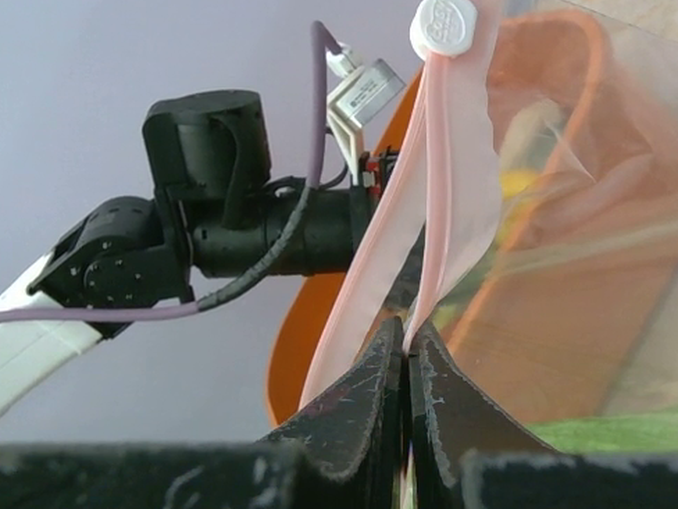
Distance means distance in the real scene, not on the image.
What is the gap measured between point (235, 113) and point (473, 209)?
235 millimetres

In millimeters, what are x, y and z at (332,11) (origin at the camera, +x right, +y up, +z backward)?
(-6, 307, -764)

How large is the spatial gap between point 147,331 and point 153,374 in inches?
2.32

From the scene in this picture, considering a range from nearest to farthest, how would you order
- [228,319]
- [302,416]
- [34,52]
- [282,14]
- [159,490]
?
[159,490] → [302,416] → [34,52] → [282,14] → [228,319]

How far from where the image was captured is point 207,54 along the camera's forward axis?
737mm

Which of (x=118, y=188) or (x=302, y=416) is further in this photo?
(x=118, y=188)

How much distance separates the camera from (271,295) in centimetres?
82.8

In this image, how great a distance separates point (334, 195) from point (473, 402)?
0.985 ft

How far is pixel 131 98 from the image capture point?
727 mm

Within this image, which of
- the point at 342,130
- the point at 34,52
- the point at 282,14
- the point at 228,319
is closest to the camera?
the point at 342,130

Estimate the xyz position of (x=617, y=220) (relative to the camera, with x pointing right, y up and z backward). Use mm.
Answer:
(192, 23, -392)

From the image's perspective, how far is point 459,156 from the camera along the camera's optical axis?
0.160m

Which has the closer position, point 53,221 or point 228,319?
point 53,221

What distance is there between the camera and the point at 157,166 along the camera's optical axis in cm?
37.5

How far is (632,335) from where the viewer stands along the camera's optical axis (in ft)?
1.300

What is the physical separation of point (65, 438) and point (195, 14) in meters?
0.539

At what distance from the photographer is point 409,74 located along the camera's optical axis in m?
0.809

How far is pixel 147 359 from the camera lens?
80.3cm

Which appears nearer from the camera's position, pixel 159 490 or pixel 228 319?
pixel 159 490

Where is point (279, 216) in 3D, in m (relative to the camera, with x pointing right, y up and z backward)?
(-0.035, 0.024, -0.386)

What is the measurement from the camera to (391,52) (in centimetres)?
79.6

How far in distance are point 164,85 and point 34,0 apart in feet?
0.490

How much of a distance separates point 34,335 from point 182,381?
43.7 cm
